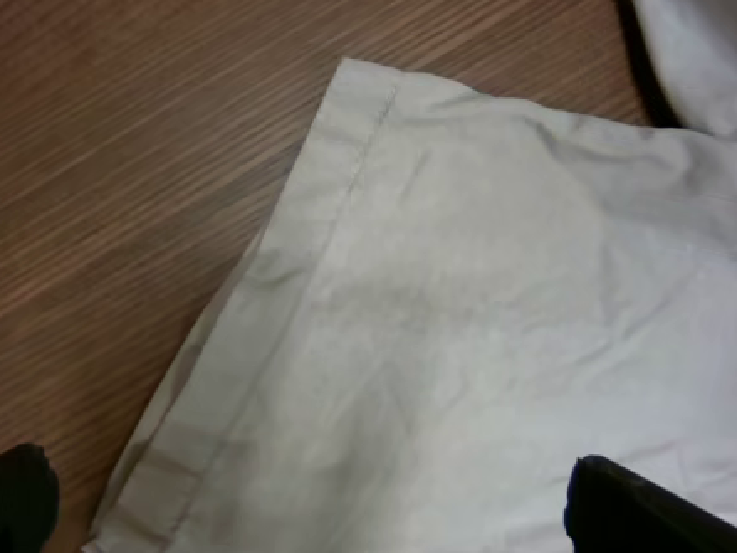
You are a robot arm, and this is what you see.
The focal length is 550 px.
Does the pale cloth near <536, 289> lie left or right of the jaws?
The pale cloth near <536, 289> lies to the gripper's right.
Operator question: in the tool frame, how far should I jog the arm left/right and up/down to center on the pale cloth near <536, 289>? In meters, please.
To center the pale cloth near <536, 289> on the tool axis, the gripper moves 0.104 m right and 0.043 m down.
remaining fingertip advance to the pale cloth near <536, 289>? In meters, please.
Counting only the direction the gripper points, the pale cloth near <536, 289> is ahead of the jaw tips by 0.155 m.
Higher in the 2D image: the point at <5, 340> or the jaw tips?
The point at <5, 340> is higher in the 2D image.
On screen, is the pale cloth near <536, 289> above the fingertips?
Yes.
